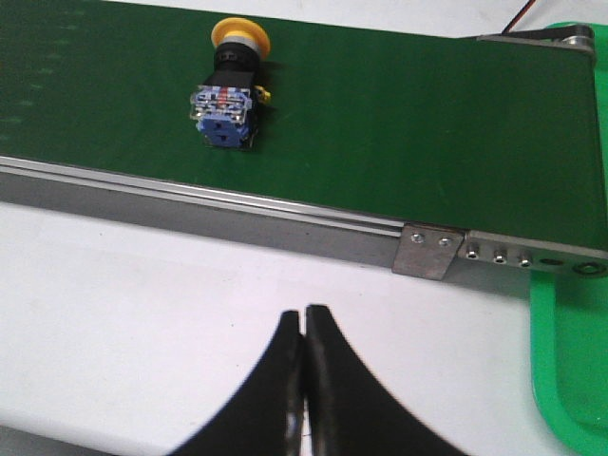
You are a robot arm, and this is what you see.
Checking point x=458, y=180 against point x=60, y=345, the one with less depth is point x=458, y=180.
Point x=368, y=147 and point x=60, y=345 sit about 24.1 centimeters from each other.
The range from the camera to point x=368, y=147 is 28.2 centimeters.
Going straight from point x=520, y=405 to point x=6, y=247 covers 36.8 centimeters.
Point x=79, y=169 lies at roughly 28.8 centimeters from the camera.
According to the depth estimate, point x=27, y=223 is 35.8 centimeters from the camera.
